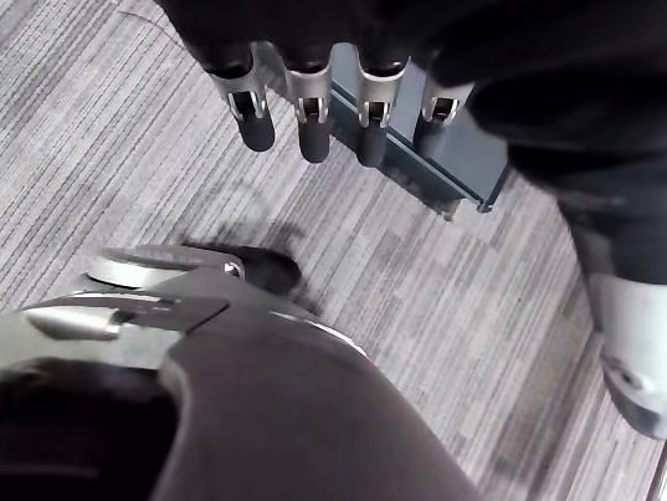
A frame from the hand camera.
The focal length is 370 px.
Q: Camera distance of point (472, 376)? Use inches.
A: 25.1 inches.
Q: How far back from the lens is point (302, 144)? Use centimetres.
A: 16.6 centimetres.
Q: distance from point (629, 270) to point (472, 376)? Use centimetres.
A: 62.7 centimetres.
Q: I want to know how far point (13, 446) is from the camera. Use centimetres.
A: 10.2 centimetres.
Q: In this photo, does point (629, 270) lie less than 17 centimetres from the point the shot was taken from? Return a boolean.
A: True
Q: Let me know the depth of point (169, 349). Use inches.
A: 5.5 inches.
